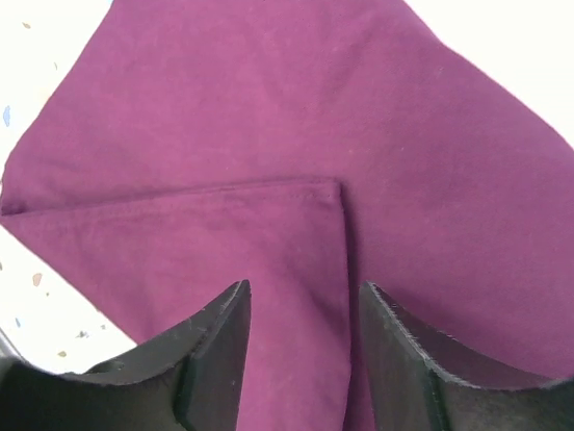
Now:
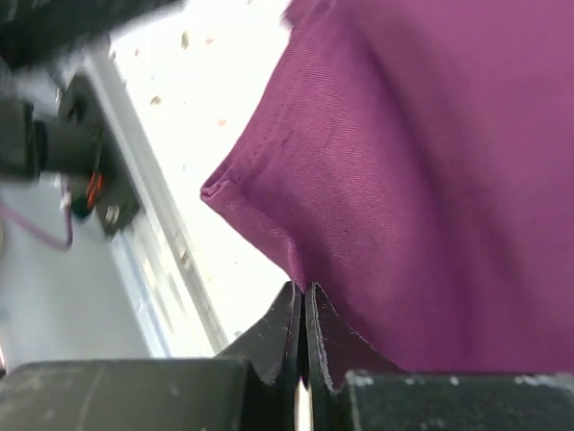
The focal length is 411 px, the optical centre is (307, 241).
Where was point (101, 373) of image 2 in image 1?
on the gripper
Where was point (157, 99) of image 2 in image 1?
out of view
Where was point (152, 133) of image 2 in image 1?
out of view
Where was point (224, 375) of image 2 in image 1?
on the gripper
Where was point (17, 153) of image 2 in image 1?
out of view
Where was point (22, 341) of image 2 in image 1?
out of view
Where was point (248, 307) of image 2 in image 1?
out of view
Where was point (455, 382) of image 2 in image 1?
on the gripper
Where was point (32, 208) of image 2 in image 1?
out of view
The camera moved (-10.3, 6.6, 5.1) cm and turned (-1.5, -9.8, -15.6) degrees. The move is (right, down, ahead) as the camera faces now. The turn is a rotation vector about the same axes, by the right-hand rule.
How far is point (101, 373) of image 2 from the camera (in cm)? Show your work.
Same point in image 1: it moves with the camera, so can't triangulate
Depth ~ 3.4 cm
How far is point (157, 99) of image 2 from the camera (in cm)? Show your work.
Same point in image 1: out of view, so can't triangulate
Depth ~ 40.6 cm
